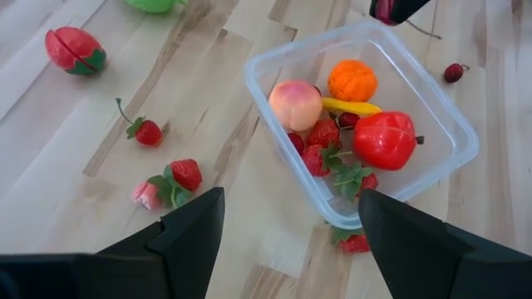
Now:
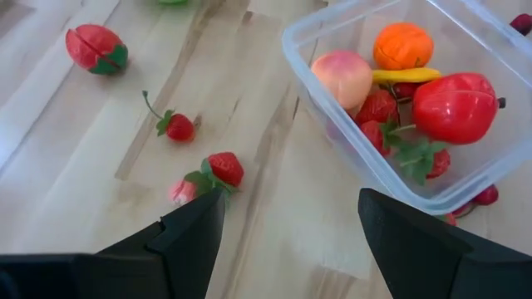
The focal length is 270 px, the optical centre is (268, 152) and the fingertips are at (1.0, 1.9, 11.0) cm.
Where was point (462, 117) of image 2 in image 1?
[389, 149]
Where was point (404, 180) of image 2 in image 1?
[330, 199]
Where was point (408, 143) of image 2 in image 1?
[345, 166]
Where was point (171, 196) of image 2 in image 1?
[135, 195]
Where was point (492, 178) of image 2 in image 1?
[405, 197]
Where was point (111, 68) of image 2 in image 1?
[88, 70]
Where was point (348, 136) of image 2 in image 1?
[290, 160]
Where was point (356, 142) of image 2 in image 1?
[295, 166]
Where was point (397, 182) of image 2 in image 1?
[323, 201]
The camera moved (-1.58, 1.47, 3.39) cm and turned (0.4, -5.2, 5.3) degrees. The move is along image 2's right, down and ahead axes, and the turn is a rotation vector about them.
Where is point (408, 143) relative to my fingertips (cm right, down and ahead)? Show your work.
In image 1: (345, 166)
Lens distortion: small
With the camera's turn undone = (345, 166) rotated by (-0.4, 5.2, -5.3) degrees = (373, 160)
Parallax in x = 373 − 408 = -35 px
Pixels from centre = 373 − 268 = 105 px
Depth = (focal length × move right − pixels from centre × move ahead) ÷ parallax = (270 × (-1.58) − 105 × 3.39) ÷ (-35) = (-426.6 − 355.95) ÷ (-35) = -782.55 ÷ (-35) = 22.4 cm
Right of the camera = (x − centre x) × depth ÷ focal length = (408 − 268) × 22.4 ÷ 270 = 11.6 cm
Down from the camera = (y − centre y) × depth ÷ focal length = (143 − 152) × 22.4 ÷ 270 = -0.7 cm
From the fingertips = (right, down, depth) − fingertips = (11.6, -0.7, 22.4) − (1.0, 1.9, 11.0) = (10.6, -2.6, 11.4) cm
Between the fingers? no
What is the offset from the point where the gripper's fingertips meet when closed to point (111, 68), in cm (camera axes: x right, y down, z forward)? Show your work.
In image 1: (88, 70)
Lens distortion: small
With the camera's turn undone = (88, 70) rotated by (-0.4, 5.2, -5.3) degrees = (116, 91)
Parallax in y = 91 − 68 = 23 px
Pixels from centre = 91 − 152 = -61 px
Depth = (focal length × move down − pixels from centre × move ahead) ÷ parallax = (270 × 1.47 − (-61) × 3.39) ÷ 23 = (396.9 − (-206.79)) ÷ 23 = 603.69 ÷ 23 = 26.2 cm
Right of the camera ≈ -15.3 cm
Down from the camera ≈ -8.3 cm
From the fingertips = (right, down, depth) − fingertips = (-15.3, -8.3, 26.2) − (1.0, 1.9, 11.0) = (-16.3, -10.2, 15.2) cm
Between the fingers? no
